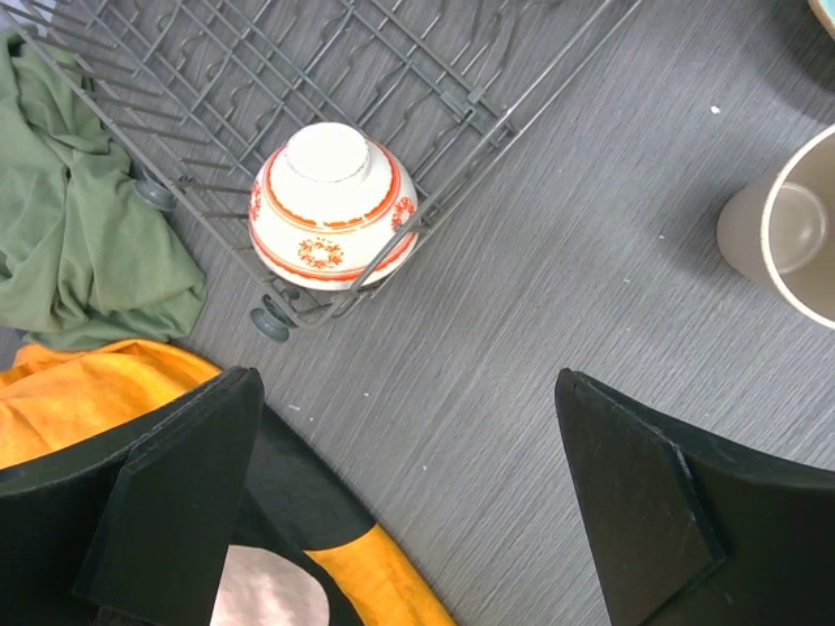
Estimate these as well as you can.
gripper-closest of the small red-orange patterned bowl at column 332, row 198 and the dish rack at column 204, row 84	small red-orange patterned bowl
range to the beige handleless cup from gripper tips (millimetres)	288
